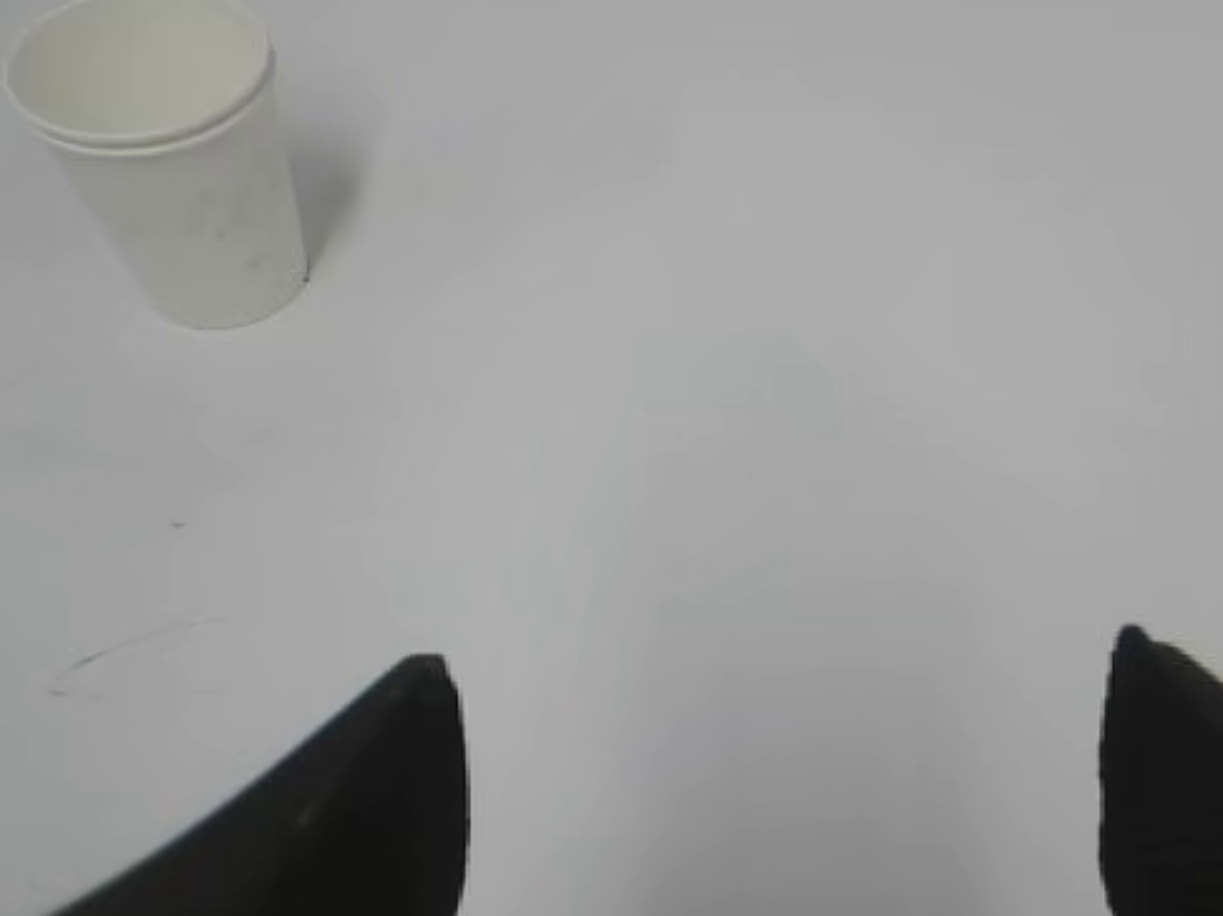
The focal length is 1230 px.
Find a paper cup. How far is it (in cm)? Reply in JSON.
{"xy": [147, 81], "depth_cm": 41.6}
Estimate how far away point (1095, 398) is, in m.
0.429
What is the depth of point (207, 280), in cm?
39.3
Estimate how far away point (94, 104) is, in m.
0.393
